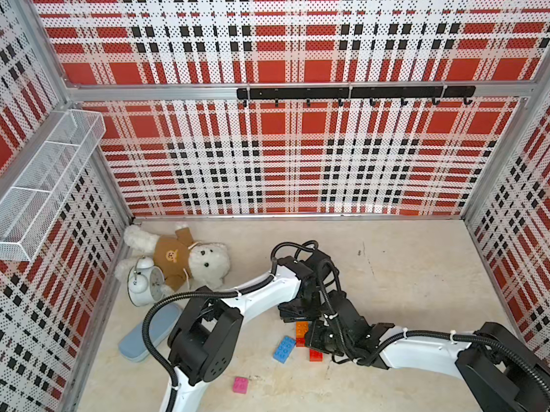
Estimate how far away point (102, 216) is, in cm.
113.0
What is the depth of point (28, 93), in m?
0.81
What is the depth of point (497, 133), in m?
1.03
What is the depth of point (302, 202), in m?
1.27
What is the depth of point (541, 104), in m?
0.92
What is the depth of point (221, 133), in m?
1.03
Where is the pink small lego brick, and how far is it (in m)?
(240, 383), 0.862 m
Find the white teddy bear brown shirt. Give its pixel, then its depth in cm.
(184, 263), 102.7 cm
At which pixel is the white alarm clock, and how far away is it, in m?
(145, 285), 0.927 m
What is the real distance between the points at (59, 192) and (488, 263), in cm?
120.6
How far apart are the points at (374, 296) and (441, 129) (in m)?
0.52
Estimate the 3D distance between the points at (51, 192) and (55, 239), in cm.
22.9
